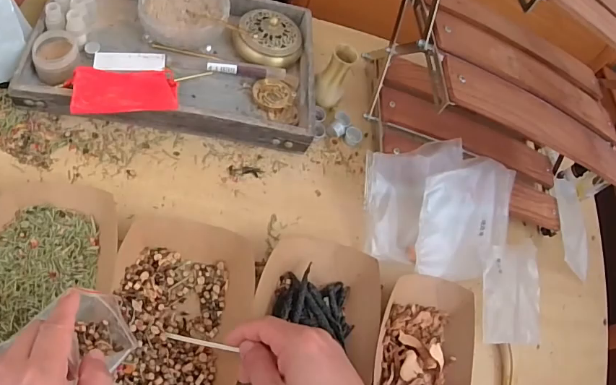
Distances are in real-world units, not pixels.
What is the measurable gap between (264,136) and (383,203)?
13.6 centimetres

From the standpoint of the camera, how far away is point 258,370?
306 mm

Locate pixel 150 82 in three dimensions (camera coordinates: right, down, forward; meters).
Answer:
(-0.147, -0.108, 0.402)

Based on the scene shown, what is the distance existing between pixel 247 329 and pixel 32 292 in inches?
7.21

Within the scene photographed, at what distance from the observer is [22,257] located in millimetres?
320

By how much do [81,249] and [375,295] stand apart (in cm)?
27.3

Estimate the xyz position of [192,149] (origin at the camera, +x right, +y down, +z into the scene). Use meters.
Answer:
(-0.115, -0.043, 0.435)

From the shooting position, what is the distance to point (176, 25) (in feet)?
1.43

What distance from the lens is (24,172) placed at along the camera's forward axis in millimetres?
364

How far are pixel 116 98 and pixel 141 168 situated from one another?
0.249 ft

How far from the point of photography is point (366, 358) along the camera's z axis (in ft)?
1.27

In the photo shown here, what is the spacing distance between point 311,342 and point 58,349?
0.543ft

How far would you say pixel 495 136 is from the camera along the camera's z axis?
0.55m

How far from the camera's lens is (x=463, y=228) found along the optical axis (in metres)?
0.46

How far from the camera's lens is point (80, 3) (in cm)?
39.9

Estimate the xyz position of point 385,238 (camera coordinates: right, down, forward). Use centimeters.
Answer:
(8.0, 4.5, 45.1)

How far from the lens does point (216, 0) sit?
1.517ft
